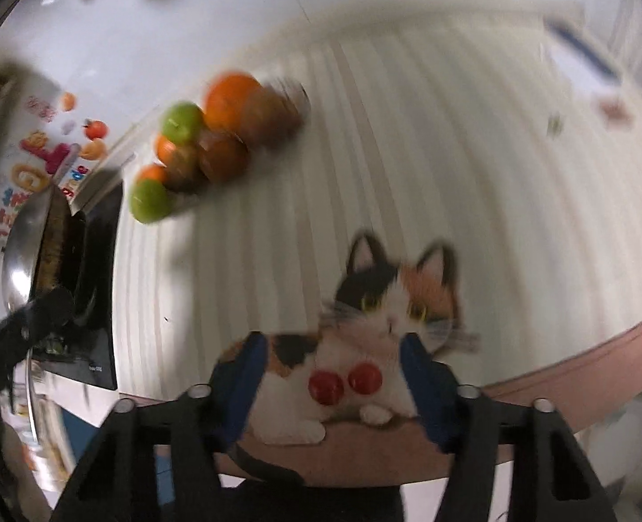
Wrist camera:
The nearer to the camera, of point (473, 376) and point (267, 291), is point (473, 376).
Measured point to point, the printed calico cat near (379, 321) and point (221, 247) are 7.5 inches apart.
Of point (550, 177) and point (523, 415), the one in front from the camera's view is point (523, 415).
